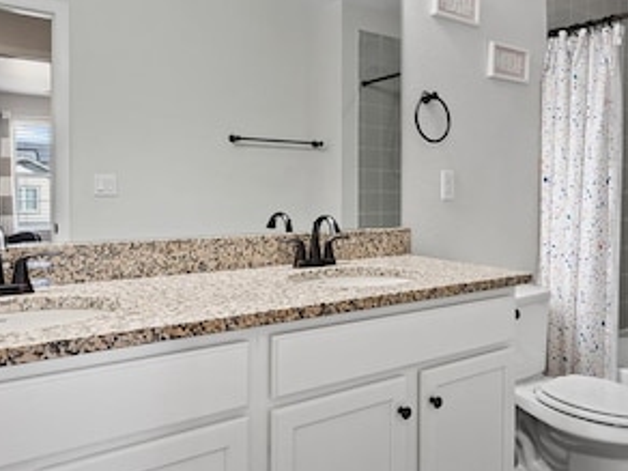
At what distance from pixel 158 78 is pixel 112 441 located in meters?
0.99

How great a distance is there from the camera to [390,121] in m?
2.04

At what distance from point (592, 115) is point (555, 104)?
0.61 ft

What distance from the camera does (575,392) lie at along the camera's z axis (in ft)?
6.53

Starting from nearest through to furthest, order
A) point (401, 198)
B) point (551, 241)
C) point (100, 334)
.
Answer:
point (100, 334), point (401, 198), point (551, 241)

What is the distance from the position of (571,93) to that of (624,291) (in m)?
1.34

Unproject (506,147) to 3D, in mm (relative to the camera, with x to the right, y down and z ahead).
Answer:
(890, -408, 2413)

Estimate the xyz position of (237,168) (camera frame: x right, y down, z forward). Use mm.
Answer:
(-229, -220, 1775)

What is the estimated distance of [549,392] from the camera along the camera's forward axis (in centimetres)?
201

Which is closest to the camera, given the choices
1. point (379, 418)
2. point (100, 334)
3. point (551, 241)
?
point (100, 334)

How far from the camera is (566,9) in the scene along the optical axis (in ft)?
8.51

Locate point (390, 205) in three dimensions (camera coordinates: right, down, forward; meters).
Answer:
(0.31, -0.12, 2.09)

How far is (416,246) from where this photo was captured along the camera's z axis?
219 centimetres

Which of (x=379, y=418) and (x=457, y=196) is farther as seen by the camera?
(x=457, y=196)

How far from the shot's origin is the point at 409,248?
85.2 inches

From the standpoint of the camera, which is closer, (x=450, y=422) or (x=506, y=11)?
(x=450, y=422)

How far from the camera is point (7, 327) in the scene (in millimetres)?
1279

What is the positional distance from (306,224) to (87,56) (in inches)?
32.8

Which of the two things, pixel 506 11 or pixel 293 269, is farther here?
pixel 506 11

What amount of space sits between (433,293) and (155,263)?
0.78m

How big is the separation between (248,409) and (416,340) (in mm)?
473

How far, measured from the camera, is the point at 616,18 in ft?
7.46

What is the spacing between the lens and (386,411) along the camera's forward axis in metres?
1.42
